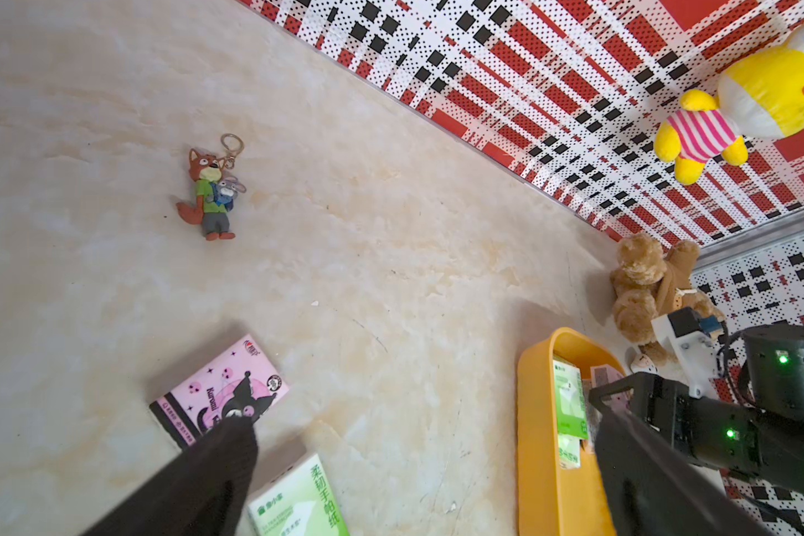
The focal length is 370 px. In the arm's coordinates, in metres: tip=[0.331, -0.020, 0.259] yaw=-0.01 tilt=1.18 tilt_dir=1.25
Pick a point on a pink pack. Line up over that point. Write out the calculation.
Pink pack: at (221, 393)
Spot straight below the gripper: (217, 475)
Offset right in the picture ≈ -0.015 m
Offset up in the picture ≈ 0.044 m
Picture right, in the arm's axes = (cos(yaw), sin(yaw)) = (cos(-0.01), sin(-0.01)) = (1.000, -0.010)
Picture up, in the arm's axes = (-sin(yaw), cos(yaw)) = (0.010, 1.000)
Move = offset right * picture right + offset up * picture up = -0.015 * (1.000, -0.010) + 0.044 * (0.010, 1.000) = (-0.015, 0.044) m
Goal = tip + move = (0.331, -0.020) + (-0.015, 0.044) = (0.316, 0.024) m
Length of the move = sqrt((-0.015)^2 + 0.044^2) = 0.046 m
Lined up before moving (within 0.02 m)? 0.046 >= 0.02, so no
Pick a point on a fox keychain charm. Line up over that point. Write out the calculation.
Fox keychain charm: at (210, 192)
Spot straight below the gripper: (217, 475)
Offset right in the picture ≈ -0.066 m
Offset up in the picture ≈ 0.191 m
Picture right, in the arm's axes = (cos(yaw), sin(yaw)) = (cos(-0.01), sin(-0.01)) = (1.000, -0.010)
Picture up, in the arm's axes = (-sin(yaw), cos(yaw)) = (0.010, 1.000)
Move = offset right * picture right + offset up * picture up = -0.066 * (1.000, -0.010) + 0.191 * (0.010, 1.000) = (-0.064, 0.192) m
Goal = tip + move = (0.331, -0.020) + (-0.064, 0.192) = (0.267, 0.172) m
Length of the move = sqrt((-0.064)^2 + 0.192^2) = 0.202 m
Lined up before moving (within 0.02 m)? 0.202 >= 0.02, so no
